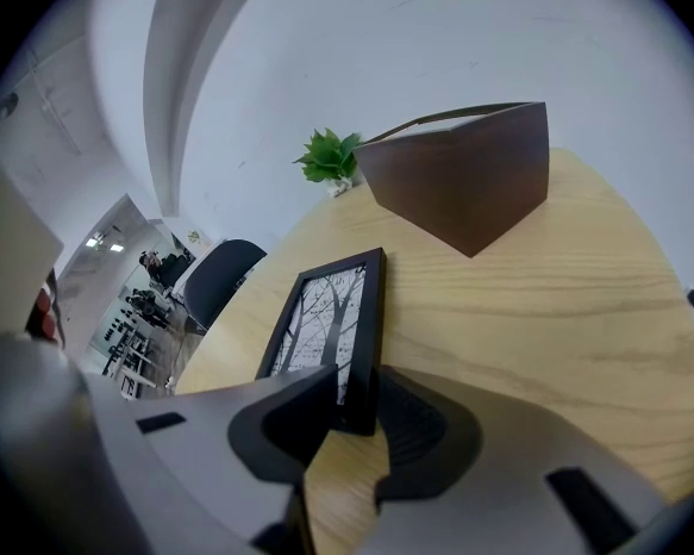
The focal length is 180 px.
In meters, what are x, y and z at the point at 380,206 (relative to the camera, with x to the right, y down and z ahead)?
(0.056, -0.120, 0.288)

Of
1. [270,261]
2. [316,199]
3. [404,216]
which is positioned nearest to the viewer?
[404,216]

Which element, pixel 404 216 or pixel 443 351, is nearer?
pixel 443 351

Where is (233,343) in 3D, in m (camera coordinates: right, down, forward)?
(-0.170, 0.098, 0.238)

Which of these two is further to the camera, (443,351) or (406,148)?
(406,148)

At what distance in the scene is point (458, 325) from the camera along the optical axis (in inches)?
4.17

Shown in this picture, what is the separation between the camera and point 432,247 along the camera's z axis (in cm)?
16.6

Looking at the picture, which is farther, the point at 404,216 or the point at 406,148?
the point at 404,216

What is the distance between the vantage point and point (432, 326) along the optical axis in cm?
11.6

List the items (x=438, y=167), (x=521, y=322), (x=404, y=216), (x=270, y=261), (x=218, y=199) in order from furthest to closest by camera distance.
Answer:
(x=218, y=199)
(x=270, y=261)
(x=404, y=216)
(x=438, y=167)
(x=521, y=322)

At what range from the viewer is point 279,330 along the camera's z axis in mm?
179

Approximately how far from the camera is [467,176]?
0.093 m

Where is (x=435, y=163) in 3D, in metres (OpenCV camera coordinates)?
(0.061, -0.080, 0.105)

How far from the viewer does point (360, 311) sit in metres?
0.144

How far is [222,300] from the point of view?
0.783 meters

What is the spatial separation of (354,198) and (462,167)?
0.323m

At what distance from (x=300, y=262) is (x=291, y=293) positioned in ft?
0.319

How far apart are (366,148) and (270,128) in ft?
1.516

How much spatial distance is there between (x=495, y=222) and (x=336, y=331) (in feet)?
0.534

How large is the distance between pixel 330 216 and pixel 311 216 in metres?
0.106

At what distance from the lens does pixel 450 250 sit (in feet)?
0.496

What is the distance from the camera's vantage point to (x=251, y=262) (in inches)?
33.55

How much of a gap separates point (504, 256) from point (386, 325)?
11.4 cm
